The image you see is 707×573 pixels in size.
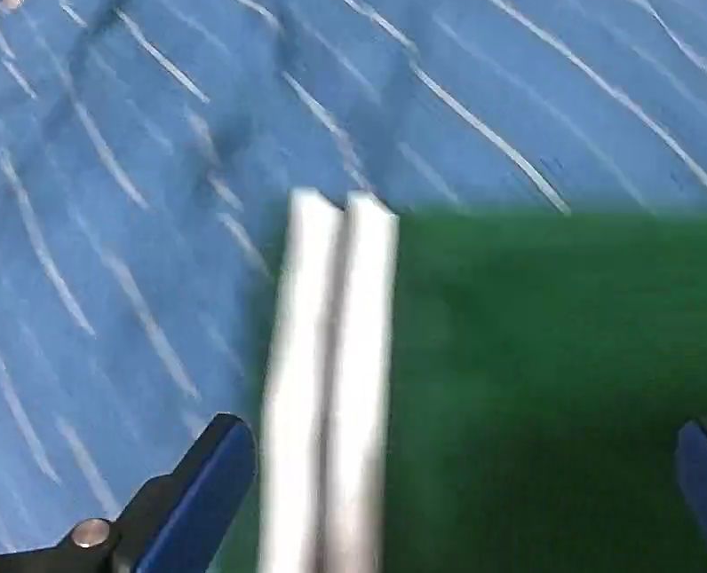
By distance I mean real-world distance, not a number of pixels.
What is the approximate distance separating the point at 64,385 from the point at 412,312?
0.571 feet

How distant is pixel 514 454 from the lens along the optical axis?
18.8 centimetres

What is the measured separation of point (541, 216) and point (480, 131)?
0.050 meters

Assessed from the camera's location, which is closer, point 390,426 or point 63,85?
point 390,426

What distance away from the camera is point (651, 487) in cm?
17.1

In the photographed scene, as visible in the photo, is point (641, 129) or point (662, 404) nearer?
point (662, 404)

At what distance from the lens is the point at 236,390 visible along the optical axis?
0.723 ft

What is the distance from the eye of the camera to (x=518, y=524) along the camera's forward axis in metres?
0.180

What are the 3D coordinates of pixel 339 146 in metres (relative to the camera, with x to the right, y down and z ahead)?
(-0.008, -0.064, 0.247)

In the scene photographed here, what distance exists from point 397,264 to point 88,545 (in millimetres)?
169

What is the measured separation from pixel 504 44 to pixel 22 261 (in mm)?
288

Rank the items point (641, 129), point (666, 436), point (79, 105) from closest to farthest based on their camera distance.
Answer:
point (666, 436)
point (641, 129)
point (79, 105)

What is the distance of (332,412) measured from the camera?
209mm

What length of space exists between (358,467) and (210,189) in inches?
5.73

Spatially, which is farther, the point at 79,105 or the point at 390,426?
the point at 79,105

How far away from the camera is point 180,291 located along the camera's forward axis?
0.790ft

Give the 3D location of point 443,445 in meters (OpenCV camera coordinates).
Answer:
(0.032, 0.060, 0.196)

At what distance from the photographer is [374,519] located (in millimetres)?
193

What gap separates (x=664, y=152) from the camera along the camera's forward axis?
0.210 metres

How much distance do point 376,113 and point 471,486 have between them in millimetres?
170

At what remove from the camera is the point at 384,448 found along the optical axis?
201mm

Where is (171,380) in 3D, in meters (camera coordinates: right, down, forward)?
(-0.081, 0.041, 0.228)

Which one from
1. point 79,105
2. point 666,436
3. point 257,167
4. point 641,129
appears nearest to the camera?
point 666,436
